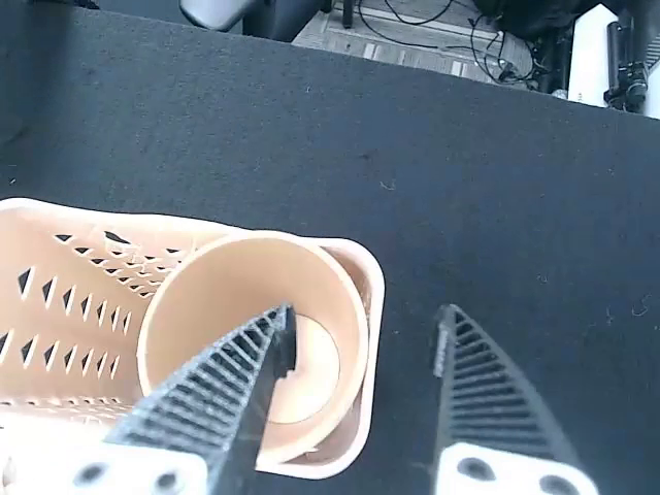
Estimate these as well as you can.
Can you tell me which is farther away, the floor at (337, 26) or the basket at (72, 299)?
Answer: The floor.
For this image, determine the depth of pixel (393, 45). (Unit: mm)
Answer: 773 millimeters.
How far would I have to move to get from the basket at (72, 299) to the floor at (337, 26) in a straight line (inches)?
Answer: 28.0 inches.
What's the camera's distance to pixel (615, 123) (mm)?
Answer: 323 millimeters.
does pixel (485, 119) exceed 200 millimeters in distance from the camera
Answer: Yes.
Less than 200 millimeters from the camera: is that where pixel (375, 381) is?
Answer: No.
